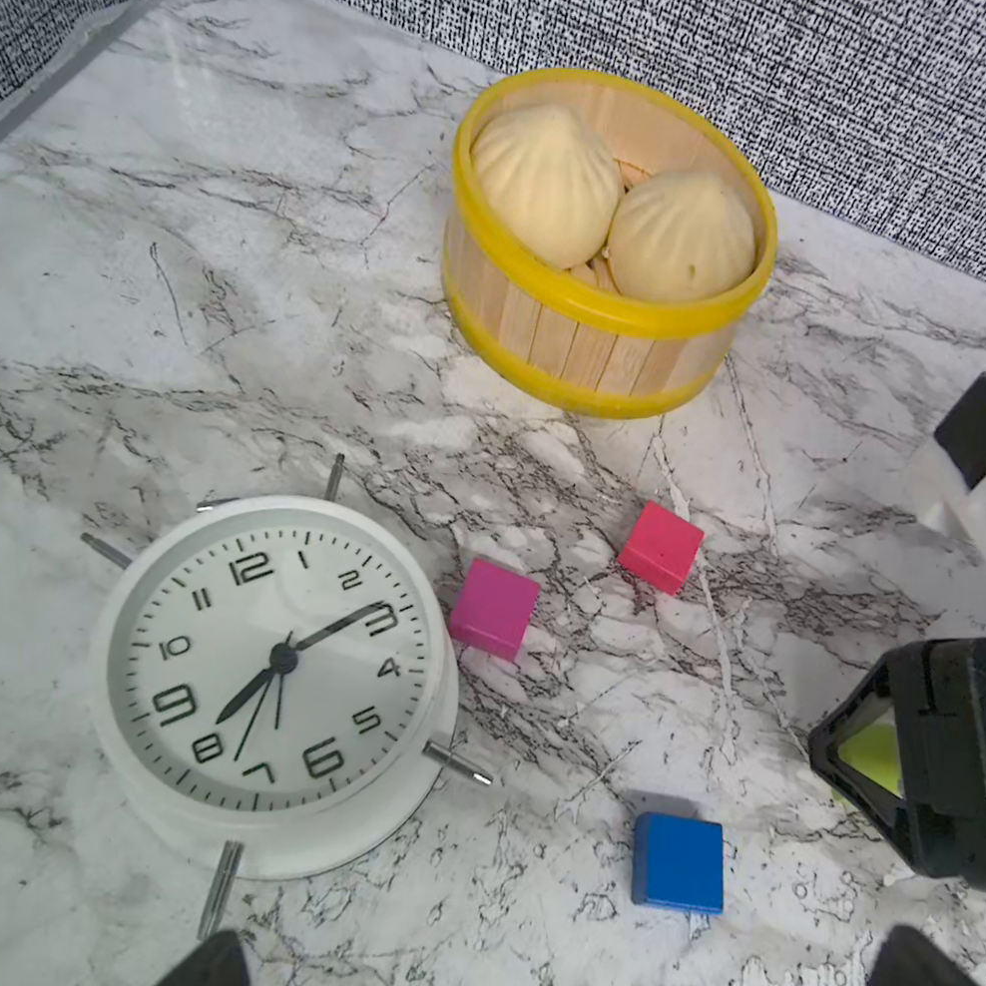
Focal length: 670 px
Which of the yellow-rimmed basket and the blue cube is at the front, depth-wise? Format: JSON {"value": "blue cube"}
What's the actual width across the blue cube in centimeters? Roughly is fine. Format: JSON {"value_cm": 3}
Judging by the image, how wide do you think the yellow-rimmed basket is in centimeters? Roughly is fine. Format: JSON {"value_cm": 14}
